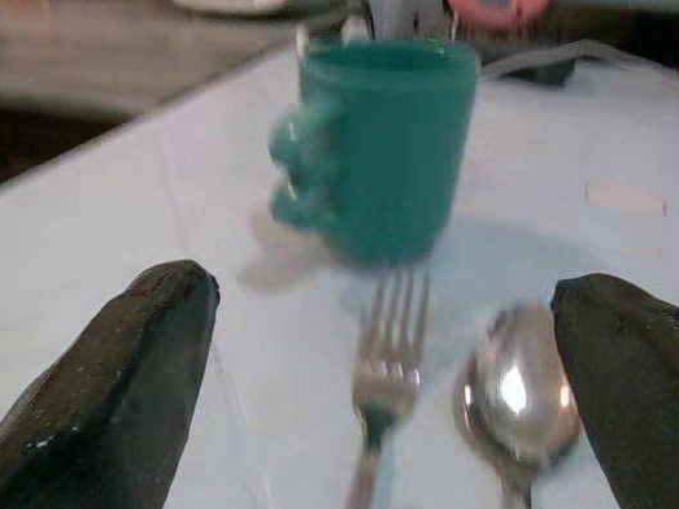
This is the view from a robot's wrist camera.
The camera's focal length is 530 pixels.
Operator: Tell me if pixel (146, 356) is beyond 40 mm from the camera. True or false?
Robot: true
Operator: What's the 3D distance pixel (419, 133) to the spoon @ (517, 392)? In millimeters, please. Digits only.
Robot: 104
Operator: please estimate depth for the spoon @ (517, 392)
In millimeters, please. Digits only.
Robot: 174
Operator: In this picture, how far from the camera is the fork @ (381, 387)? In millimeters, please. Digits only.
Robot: 193
